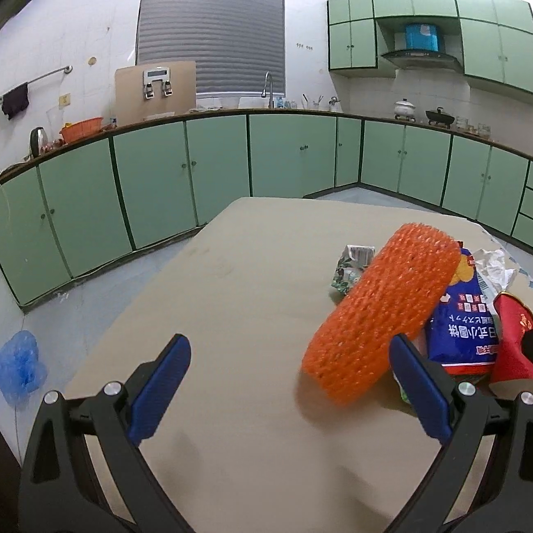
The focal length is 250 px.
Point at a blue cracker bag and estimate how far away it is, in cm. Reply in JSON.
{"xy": [460, 330], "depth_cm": 15.9}
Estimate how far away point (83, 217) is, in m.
0.997
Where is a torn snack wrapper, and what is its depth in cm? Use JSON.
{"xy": [355, 258], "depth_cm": 25.3}
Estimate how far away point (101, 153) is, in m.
0.928
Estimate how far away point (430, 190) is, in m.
1.990
